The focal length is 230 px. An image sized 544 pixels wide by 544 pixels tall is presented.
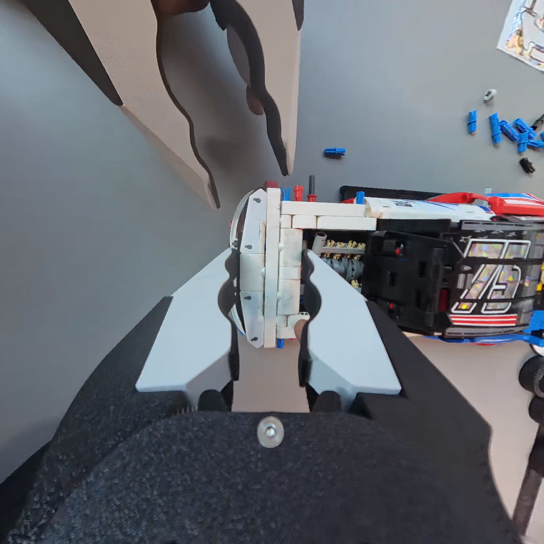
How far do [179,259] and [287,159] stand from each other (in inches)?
4.18

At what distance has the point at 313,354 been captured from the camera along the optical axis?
0.233 feet

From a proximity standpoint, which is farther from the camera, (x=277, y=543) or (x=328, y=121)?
(x=328, y=121)

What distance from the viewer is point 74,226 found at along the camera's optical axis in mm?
160

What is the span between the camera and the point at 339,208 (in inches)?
5.61

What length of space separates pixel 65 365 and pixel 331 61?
0.304 meters

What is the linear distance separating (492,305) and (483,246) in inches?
1.53

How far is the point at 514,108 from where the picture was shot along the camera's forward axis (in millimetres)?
201

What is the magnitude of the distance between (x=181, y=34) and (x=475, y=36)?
0.754ft

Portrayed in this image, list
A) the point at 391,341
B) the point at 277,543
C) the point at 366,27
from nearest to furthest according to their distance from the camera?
the point at 277,543 → the point at 391,341 → the point at 366,27

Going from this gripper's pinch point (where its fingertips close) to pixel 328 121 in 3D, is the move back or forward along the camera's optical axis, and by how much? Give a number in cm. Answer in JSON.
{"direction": "forward", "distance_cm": 2.5}

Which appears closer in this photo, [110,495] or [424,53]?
[110,495]

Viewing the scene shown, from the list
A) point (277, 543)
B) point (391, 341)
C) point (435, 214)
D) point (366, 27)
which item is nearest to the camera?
point (277, 543)

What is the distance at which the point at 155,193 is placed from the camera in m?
0.165

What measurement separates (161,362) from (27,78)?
8.04 inches

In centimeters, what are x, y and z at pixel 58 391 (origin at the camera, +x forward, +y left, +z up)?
(17.5, 16.4, -9.2)

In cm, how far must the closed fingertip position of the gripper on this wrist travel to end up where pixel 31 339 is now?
18.7

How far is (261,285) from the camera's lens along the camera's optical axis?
0.145 meters

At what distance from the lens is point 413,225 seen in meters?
0.138

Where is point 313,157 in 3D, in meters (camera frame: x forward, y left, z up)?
(0.180, -0.033, 0.091)

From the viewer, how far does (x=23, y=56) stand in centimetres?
14.1

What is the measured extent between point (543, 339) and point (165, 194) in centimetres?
32.1

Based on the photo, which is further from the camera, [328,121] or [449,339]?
[328,121]

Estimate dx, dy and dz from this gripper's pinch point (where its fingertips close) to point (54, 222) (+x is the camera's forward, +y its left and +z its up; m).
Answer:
(0.005, 0.150, 0.020)

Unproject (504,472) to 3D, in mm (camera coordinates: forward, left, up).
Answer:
(276, -281, -242)

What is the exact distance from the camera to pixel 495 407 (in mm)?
255

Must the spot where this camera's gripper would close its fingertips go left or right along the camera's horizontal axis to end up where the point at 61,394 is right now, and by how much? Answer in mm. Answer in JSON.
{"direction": "left", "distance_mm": 162}
